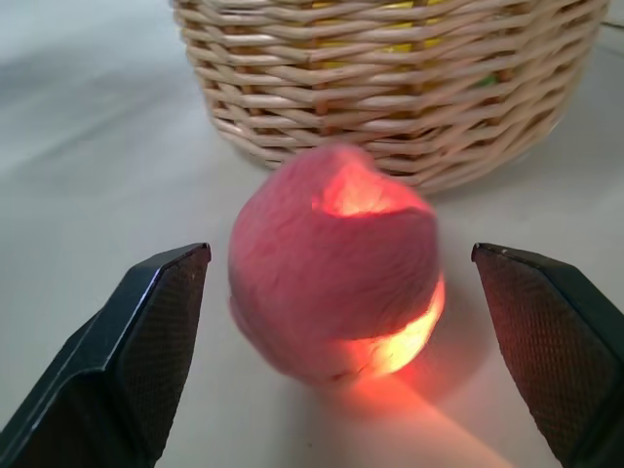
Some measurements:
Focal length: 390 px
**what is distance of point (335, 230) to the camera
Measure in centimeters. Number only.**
8.7

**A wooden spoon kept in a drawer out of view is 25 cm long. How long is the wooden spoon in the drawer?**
The wooden spoon is 25 cm long.

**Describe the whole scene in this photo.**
A round, pinkish-red object sits on a pale surface, with bright glowing patches of light on its right side. Behind it is a light-coloured woven basket with something yellow showing through the gaps. Two dark gripper fingers reach in from the lower left and right.

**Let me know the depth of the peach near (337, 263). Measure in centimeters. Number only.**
8.6

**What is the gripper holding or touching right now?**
Nothing; its fingers are open.

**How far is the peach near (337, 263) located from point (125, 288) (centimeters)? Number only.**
4.3

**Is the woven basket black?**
No, it's a light tan colour.

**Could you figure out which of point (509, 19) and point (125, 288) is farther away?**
point (509, 19)

